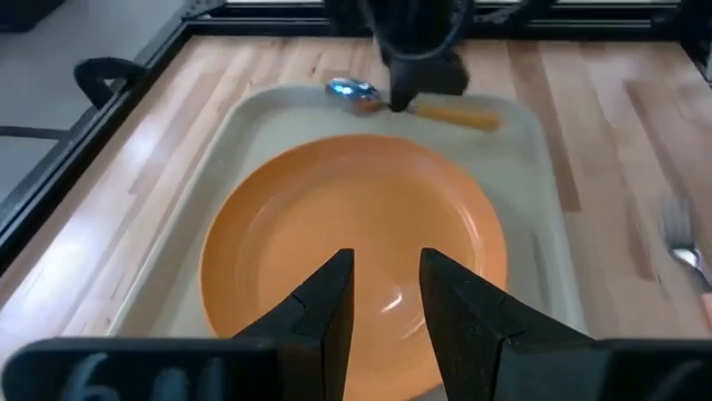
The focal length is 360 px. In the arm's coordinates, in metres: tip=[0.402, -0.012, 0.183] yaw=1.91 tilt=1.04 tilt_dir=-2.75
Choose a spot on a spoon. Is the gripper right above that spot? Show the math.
Spoon: at (456, 115)
Going straight down, the gripper lands: below the image
Gap right in the image ≈ 0.089 m
Gap up in the image ≈ 0.292 m
Image right, in the arm's axes = (cos(yaw), sin(yaw)) = (cos(1.91), sin(1.91)) = (-0.333, 0.943)
Image up, in the arm's axes = (-sin(yaw), cos(yaw)) = (-0.943, -0.333)
Move = gap right × image right + gap up × image up = 0.089 × (-0.333, 0.943) + 0.292 × (-0.943, -0.333) = (-0.305, -0.013) m
New position = tip + move = (0.402, -0.012) + (-0.305, -0.013) = (0.097, -0.025) m
Length of the move = √((-0.305)² + (-0.013)²) = 0.305 m
Lined up (within 0.02 m)? 0.305 ≥ 0.02, so no
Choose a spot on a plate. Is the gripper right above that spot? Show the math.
Plate: at (357, 241)
Going straight down, the gripper lands: below the image
Gap right in the image ≈ -0.026 m
Gap up in the image ≈ 0.131 m
Image right, in the arm's axes = (cos(yaw), sin(yaw)) = (cos(1.91), sin(1.91)) = (-0.333, 0.943)
Image up, in the arm's axes = (-sin(yaw), cos(yaw)) = (-0.943, -0.333)
Move = gap right × image right + gap up × image up = -0.026 × (-0.333, 0.943) + 0.131 × (-0.943, -0.333) = (-0.115, -0.068) m
New position = tip + move = (0.402, -0.012) + (-0.115, -0.068) = (0.287, -0.080) m
Length of the move = √((-0.115)² + (-0.068)²) = 0.134 m
Lined up (within 0.02 m)? 0.134 ≥ 0.02, so no
